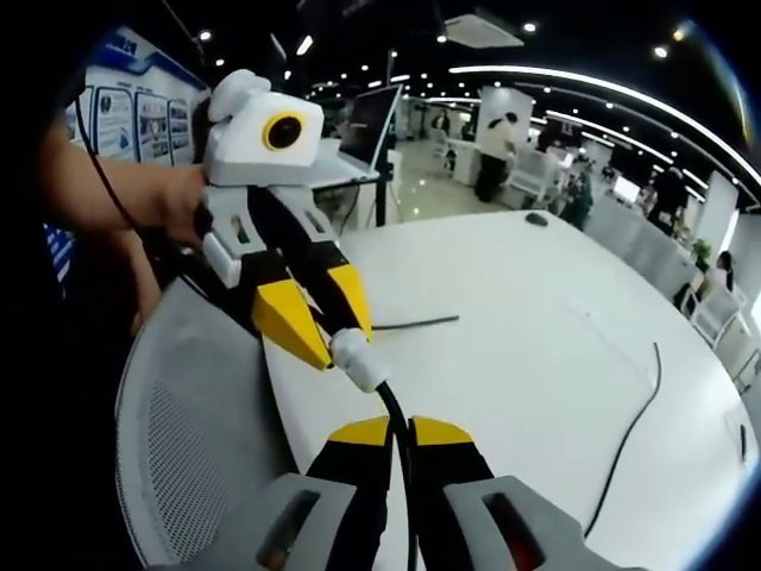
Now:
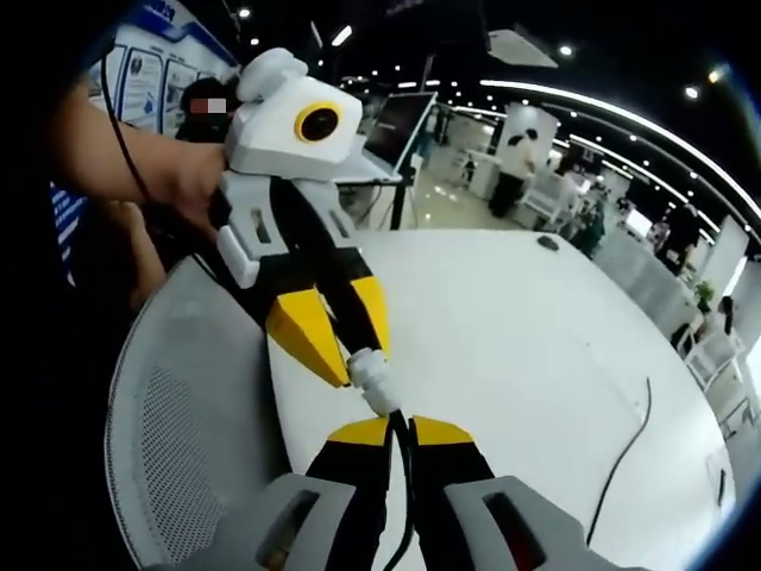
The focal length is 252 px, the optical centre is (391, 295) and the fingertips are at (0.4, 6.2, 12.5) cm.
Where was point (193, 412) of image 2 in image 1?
[197, 426]
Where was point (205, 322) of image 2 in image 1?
[202, 344]
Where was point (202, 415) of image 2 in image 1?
[207, 432]
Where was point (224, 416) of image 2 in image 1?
[228, 430]
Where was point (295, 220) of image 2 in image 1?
[272, 222]
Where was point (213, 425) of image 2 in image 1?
[219, 440]
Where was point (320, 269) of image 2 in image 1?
[298, 262]
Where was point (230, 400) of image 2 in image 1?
[233, 414]
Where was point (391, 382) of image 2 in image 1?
[372, 357]
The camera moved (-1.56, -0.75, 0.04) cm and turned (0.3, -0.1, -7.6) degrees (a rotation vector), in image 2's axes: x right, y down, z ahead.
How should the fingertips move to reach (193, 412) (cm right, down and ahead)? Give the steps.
In image 1: (197, 426)
Lens distortion: too large to triangulate
Estimated depth ≈ 16.8 cm
Right of the camera ≈ -19.2 cm
Down from the camera ≈ 11.3 cm
From the fingertips = (right, down, depth) - fingertips = (-19.2, 11.3, 16.8) - (0.4, 6.2, 12.5) = (-19.6, 5.1, 4.3) cm
Would the fingertips close on that exact spot? no
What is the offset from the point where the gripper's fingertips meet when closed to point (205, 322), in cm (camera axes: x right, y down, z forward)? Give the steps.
In image 1: (202, 344)
Lens distortion: too large to triangulate
Estimated depth ≈ 23.7 cm
Right of the camera ≈ -22.0 cm
Down from the camera ≈ 3.2 cm
From the fingertips = (right, down, depth) - fingertips = (-22.0, 3.2, 23.7) - (0.4, 6.2, 12.5) = (-22.4, -3.0, 11.2) cm
Would the fingertips close on that exact spot? no
